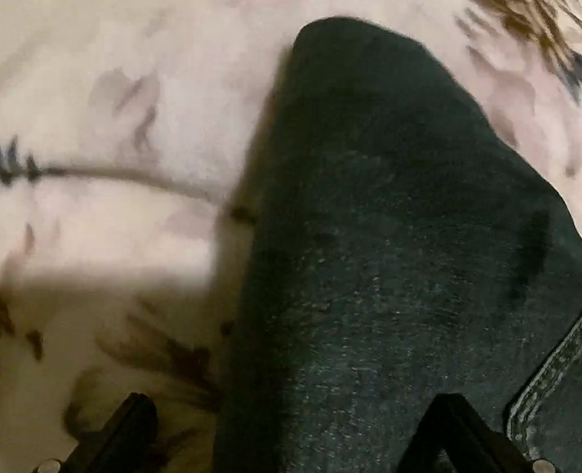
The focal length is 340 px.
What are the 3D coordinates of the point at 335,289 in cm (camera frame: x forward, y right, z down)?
(8.5, 1.1, 1.3)

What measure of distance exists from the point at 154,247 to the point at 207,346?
39 mm

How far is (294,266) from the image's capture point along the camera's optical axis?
0.085 meters

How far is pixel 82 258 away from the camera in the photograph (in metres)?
0.107

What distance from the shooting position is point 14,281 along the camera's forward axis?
0.100 metres

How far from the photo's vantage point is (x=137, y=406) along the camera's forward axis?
0.088m

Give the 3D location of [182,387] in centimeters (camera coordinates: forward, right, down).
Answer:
(10.7, -3.9, 5.2)

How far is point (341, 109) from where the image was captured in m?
0.096

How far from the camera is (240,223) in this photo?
11.8 centimetres

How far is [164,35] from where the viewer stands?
0.328ft

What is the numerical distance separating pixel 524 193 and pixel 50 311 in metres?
0.191

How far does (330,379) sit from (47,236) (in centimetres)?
11.1

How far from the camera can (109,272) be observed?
0.108 m

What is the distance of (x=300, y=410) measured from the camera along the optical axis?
0.075 metres

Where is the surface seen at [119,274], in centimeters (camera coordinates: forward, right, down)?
(10.9, -6.0, 1.1)

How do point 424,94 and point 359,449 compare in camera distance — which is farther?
point 424,94

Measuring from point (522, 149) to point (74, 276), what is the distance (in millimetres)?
191

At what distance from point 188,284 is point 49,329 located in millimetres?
60

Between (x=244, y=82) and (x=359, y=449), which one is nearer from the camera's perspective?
(x=359, y=449)

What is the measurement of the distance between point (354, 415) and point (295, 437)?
0.017 meters

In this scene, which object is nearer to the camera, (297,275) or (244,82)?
(297,275)
